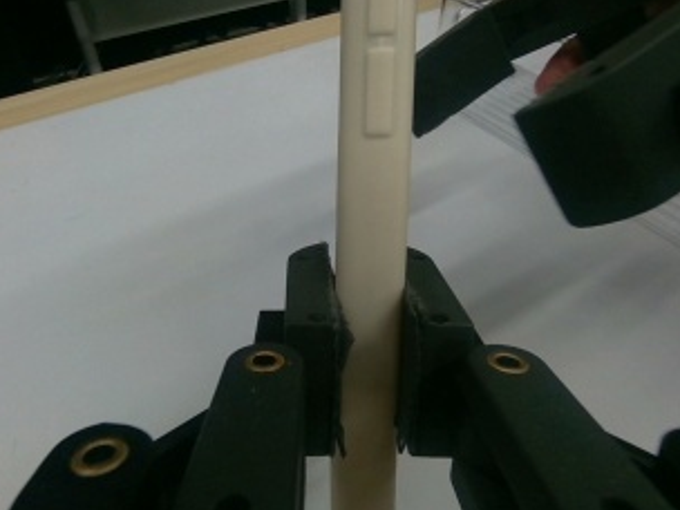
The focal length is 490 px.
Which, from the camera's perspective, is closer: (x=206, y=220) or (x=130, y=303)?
(x=130, y=303)

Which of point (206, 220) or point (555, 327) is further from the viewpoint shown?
point (206, 220)

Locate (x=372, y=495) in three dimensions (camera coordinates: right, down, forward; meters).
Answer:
(0.006, 0.045, 0.092)

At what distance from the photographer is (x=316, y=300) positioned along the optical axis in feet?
0.282

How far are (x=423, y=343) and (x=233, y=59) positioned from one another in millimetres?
441

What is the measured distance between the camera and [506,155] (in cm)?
31.4

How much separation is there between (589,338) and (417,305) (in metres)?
0.170

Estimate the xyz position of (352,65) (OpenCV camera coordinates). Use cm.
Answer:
(0.2, -3.1, 8.0)

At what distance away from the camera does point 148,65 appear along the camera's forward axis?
43.5 cm

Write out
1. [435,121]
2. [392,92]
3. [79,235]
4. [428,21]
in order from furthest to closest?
[428,21], [79,235], [435,121], [392,92]

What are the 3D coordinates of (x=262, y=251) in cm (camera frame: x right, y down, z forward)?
(-4.0, -0.2, 25.1)

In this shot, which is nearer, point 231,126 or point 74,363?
point 74,363

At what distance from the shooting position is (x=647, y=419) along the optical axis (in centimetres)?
19.5

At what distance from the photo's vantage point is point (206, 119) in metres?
0.335

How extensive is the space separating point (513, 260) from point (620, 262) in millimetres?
54

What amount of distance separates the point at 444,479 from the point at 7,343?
0.631 feet

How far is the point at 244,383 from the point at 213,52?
460 mm

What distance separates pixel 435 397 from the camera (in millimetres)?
80

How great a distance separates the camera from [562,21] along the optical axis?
143 millimetres

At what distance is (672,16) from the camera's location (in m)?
0.072

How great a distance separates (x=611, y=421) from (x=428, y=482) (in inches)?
3.07

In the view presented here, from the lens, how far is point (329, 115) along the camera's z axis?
0.343m

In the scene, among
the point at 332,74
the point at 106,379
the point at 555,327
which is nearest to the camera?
the point at 106,379
